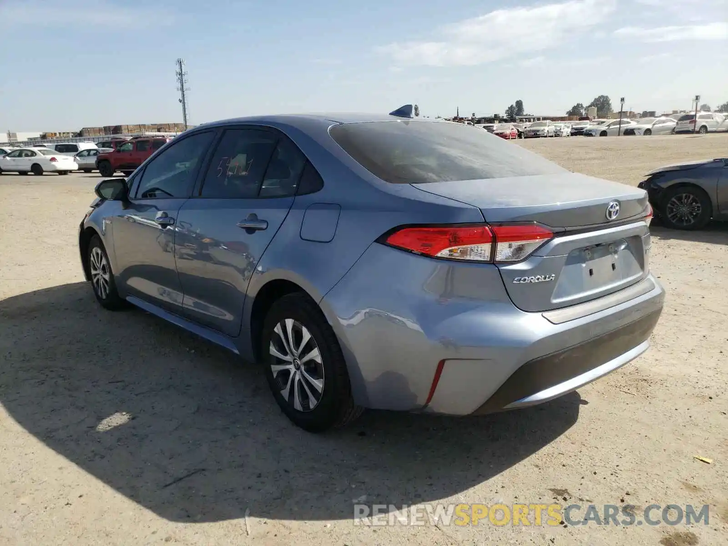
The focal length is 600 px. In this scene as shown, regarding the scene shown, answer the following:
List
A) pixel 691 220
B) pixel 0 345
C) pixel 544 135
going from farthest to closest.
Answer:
1. pixel 544 135
2. pixel 691 220
3. pixel 0 345

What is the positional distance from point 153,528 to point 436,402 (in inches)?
52.7

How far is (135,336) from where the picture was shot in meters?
4.96

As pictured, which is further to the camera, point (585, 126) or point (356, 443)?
point (585, 126)

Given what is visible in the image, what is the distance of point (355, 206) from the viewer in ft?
9.64

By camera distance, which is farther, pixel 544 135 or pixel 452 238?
pixel 544 135

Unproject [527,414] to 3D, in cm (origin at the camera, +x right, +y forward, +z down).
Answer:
(96, 356, 84)

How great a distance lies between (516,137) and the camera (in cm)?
5288

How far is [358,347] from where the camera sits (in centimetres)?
285

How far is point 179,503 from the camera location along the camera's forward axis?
2.75 metres

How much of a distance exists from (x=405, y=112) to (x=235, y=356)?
2.18m

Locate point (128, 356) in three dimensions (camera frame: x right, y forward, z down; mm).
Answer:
(-1775, 4543, 625)

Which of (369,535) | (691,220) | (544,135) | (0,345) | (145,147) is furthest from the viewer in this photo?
(544,135)

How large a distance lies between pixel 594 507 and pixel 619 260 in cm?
121

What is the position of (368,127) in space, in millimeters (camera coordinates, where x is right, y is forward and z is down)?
(28, 3568, -862)

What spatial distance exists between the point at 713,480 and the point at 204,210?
3.19 m

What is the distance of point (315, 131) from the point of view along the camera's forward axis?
3.44 meters

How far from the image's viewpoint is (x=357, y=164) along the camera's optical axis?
10.3 feet

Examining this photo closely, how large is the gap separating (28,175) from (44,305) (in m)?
29.5

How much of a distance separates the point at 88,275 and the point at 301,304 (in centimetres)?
363

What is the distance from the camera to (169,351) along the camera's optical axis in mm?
4641

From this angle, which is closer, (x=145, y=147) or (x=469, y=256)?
(x=469, y=256)

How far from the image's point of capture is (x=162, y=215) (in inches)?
170
